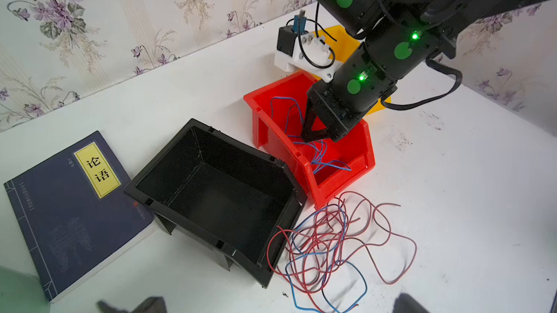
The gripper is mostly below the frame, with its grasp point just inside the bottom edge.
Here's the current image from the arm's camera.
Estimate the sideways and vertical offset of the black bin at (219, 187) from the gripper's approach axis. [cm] Left: 8.8 cm; down: 9.9 cm
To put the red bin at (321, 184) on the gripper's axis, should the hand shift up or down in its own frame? Down
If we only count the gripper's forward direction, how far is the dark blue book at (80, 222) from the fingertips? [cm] 18.6 cm
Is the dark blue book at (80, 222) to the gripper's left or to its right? Left
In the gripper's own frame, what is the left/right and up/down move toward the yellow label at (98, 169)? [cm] Left: 26.0 cm; down: 7.3 cm
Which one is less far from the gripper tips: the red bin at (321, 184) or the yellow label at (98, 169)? The red bin
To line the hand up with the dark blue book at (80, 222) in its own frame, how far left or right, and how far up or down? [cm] Left: 25.2 cm; down: 11.1 cm
